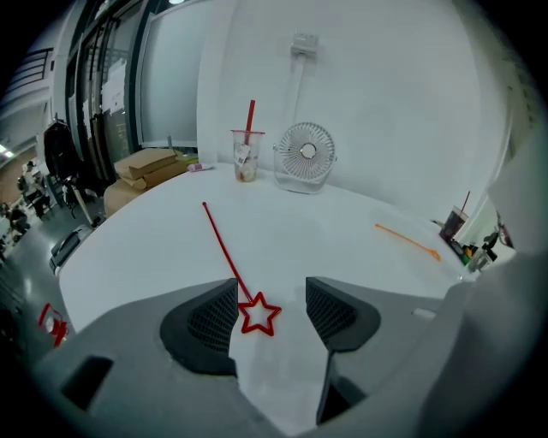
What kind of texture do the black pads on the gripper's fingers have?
Ridged, with fine parallel lines
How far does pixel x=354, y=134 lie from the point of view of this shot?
40.0 centimeters.
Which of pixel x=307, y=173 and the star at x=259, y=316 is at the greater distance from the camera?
Pixel x=307, y=173.
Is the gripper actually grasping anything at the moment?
No, its fingers are open
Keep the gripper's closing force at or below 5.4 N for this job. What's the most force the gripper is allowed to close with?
5.4 N
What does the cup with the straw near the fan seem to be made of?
Clear plastic
